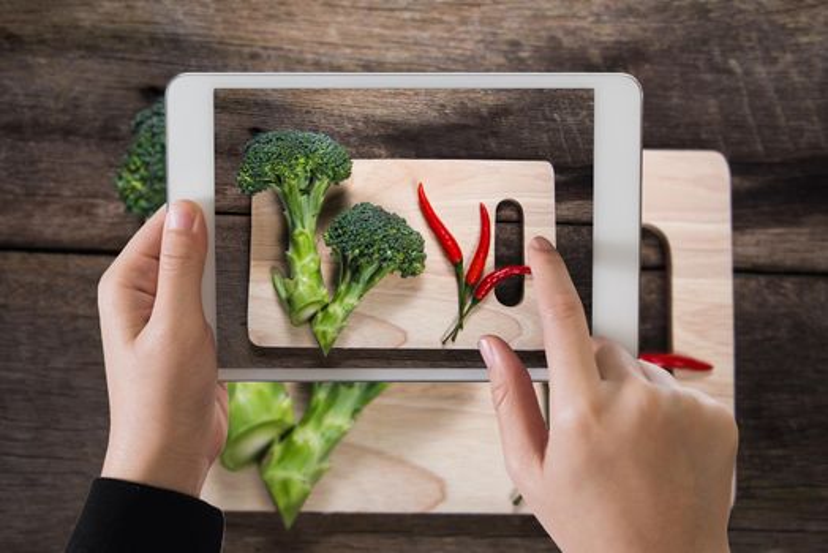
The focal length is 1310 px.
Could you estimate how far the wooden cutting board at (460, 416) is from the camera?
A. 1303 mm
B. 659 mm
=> B. 659 mm
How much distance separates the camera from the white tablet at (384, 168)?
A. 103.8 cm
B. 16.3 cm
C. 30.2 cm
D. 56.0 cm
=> D. 56.0 cm
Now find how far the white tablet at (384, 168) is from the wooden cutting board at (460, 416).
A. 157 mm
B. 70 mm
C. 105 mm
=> A. 157 mm
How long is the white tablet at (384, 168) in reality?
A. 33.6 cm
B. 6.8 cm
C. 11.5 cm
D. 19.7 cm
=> D. 19.7 cm
